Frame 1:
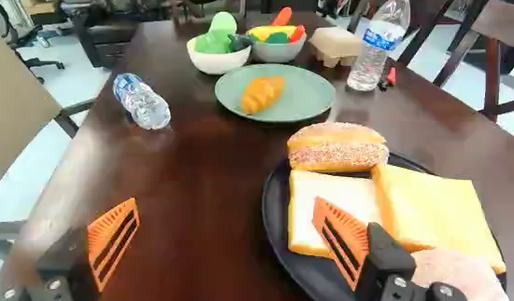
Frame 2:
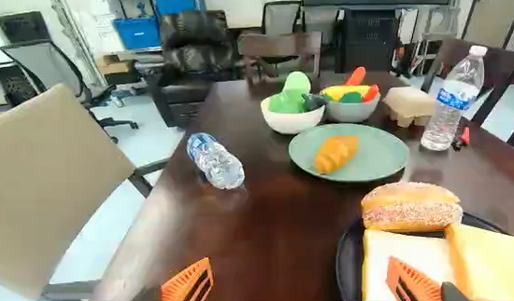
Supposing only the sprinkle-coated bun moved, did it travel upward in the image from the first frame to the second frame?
No

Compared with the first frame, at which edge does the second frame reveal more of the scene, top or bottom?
Top

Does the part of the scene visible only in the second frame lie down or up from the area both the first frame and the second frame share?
Up

